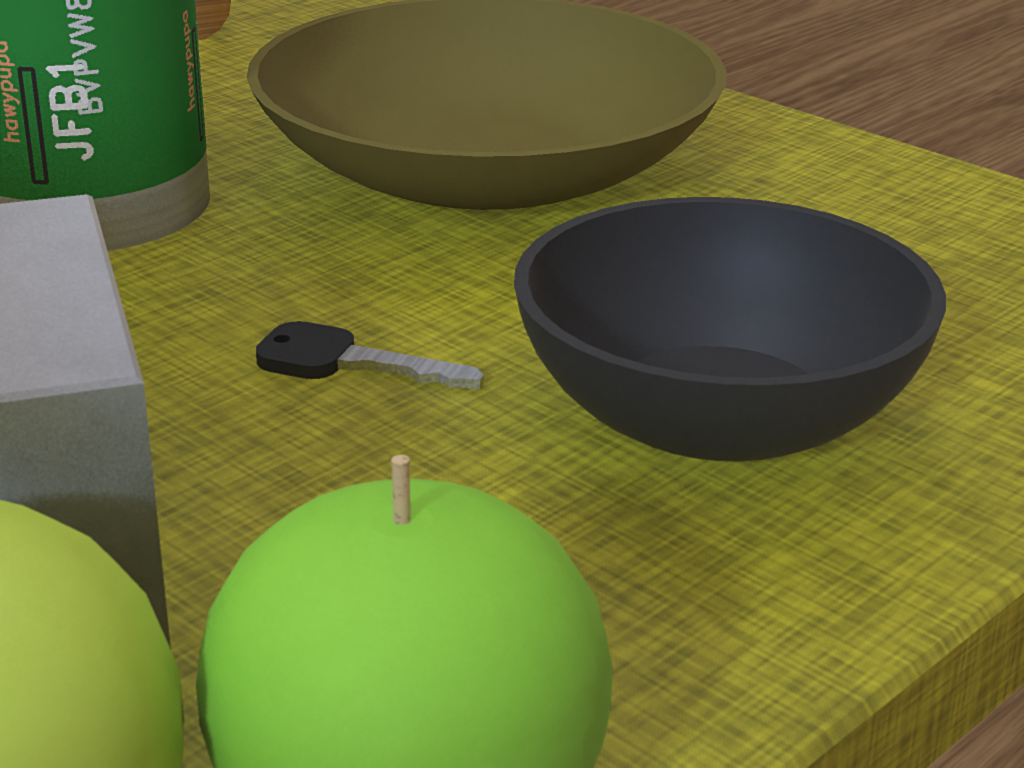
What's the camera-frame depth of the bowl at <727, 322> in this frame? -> It's roughly 42.5 centimeters from the lens.
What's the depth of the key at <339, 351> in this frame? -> It's roughly 42.0 centimeters from the lens.
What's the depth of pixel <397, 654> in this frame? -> It's roughly 24.5 centimeters from the lens.
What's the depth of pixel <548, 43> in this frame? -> It's roughly 56.6 centimeters from the lens.
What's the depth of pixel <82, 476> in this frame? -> It's roughly 29.3 centimeters from the lens.
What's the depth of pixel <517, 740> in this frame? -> It's roughly 24.9 centimeters from the lens.
